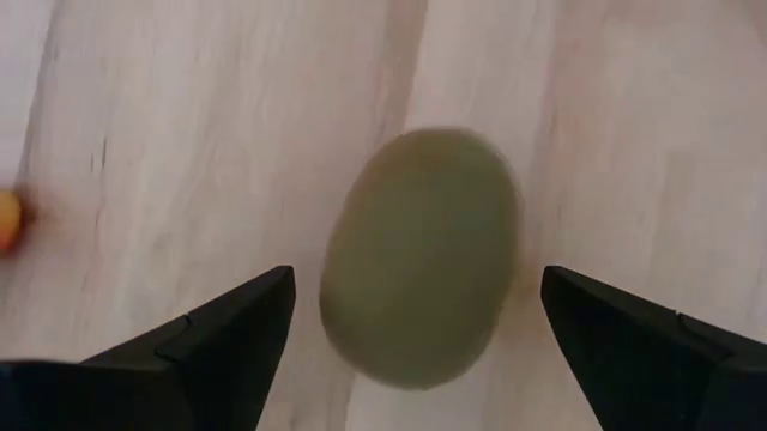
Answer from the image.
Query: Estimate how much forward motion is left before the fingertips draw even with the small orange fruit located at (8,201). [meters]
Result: 0.027
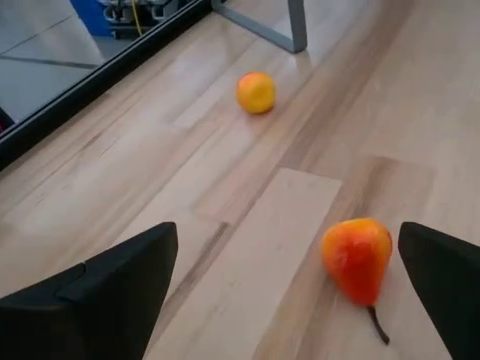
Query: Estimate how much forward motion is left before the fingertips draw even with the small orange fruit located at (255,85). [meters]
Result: 0.151
